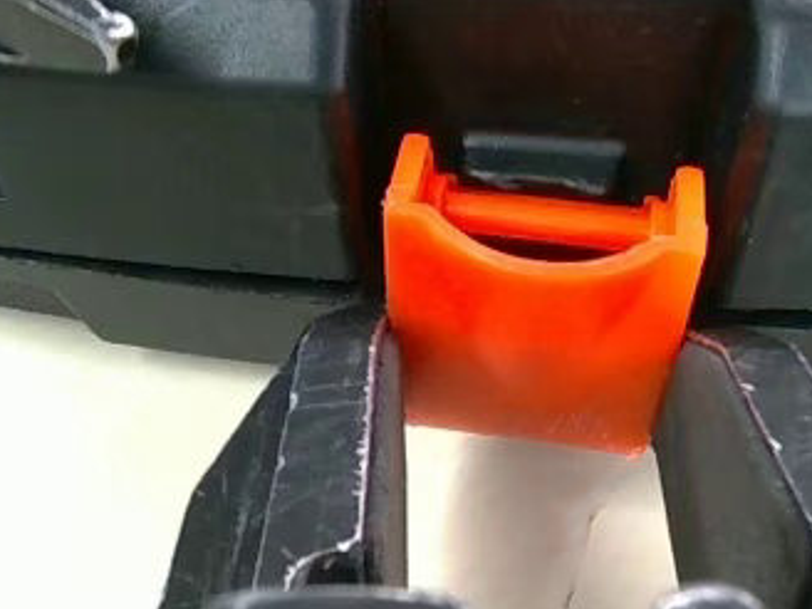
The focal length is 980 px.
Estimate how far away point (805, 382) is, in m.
0.08
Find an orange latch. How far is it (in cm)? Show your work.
Location: (521, 345)
Opposite edges: (388, 277), (688, 313)
Size in the image = sqrt((688 - 388)**2 + (313 - 277)**2) = 302 px
Real size ~ 2.6 cm
Distance = focal length * real size / size in the image = 980 * 2.6 / 302 = 8.4 cm
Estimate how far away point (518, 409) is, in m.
0.10
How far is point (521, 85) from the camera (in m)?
0.09
